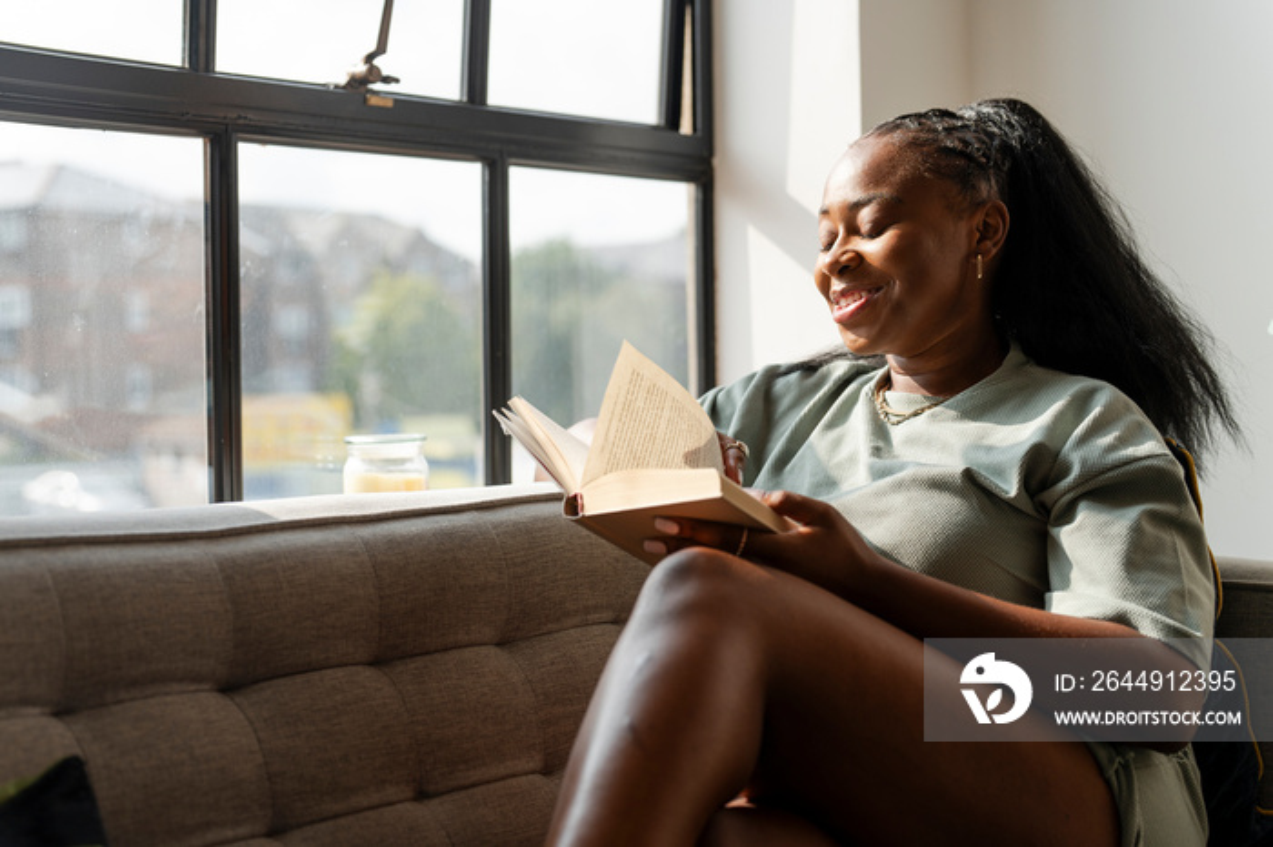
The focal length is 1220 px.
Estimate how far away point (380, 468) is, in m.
1.933
